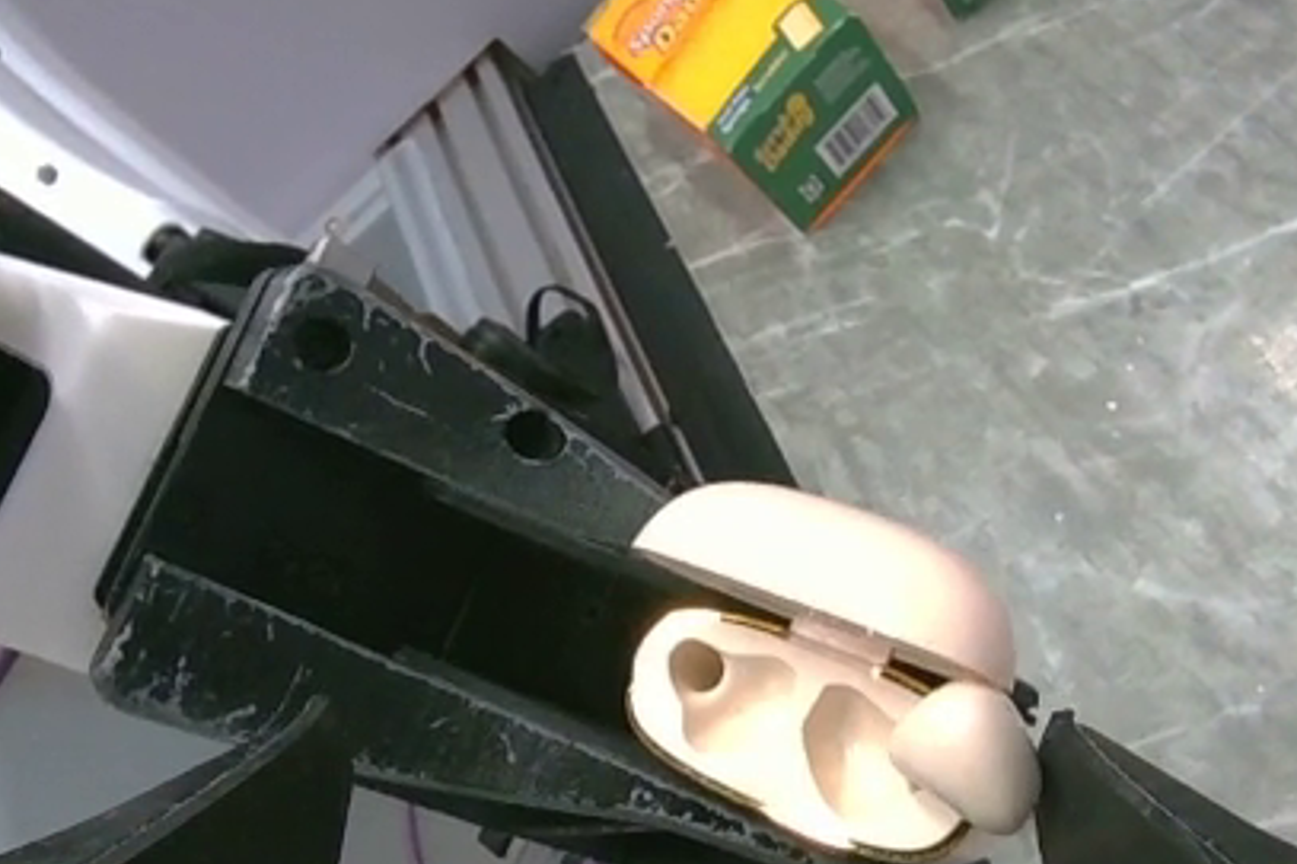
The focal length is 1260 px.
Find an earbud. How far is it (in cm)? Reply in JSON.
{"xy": [957, 744], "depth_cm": 13.9}
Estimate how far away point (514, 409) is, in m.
0.186
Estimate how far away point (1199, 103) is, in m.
0.464
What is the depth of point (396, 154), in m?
0.708
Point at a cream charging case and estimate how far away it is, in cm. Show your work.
Location: (839, 702)
Edge pixels: (828, 849), (843, 505)
Apparent span = sqrt((843 - 828)^2 + (849 - 505)^2) = 344 px
Actual span ≈ 4.4 cm
Depth = focal length * actual span / apparent span = 1260 * 4.4 / 344 = 16.1 cm
